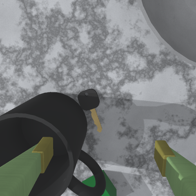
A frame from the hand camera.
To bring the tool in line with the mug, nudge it left.
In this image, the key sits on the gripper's left.
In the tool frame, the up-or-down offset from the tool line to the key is 7 mm up.
